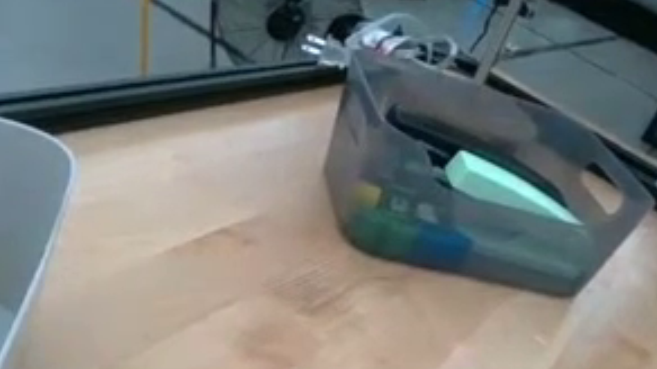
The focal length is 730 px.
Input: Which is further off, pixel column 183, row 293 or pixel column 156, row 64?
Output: pixel column 156, row 64
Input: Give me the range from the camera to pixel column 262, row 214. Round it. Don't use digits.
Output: forty-four centimetres
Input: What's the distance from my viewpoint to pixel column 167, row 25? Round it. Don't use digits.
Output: three hundred five centimetres
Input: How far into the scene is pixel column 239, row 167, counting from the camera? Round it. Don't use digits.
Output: forty-eight centimetres
